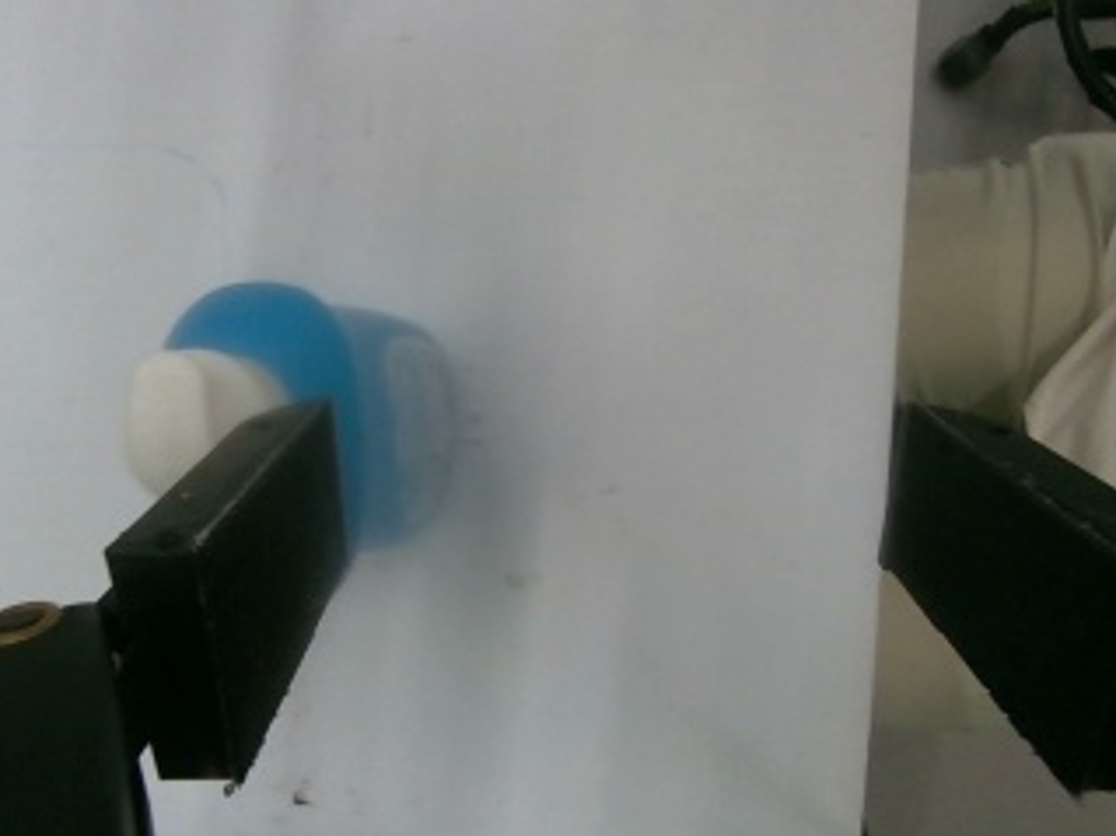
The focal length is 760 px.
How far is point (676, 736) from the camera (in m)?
0.342
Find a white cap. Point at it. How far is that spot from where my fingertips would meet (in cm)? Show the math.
Where the fingertips would meet: at (604, 470), depth ≈ 11.4 cm
White cap: at (201, 390), depth ≈ 14.5 cm
Ahead = object depth − fingertip depth = 14.5 − 11.4 = 3.1 cm
Right of the fingertips ≈ -7.4 cm
Down from the fingertips ≈ -1.3 cm
Distance = √(ahead² + right² + down²) = √(3.1² + (-7.4)² + (-1.3)²) = 8.1 cm
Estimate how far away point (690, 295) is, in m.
0.334
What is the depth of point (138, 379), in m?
0.146
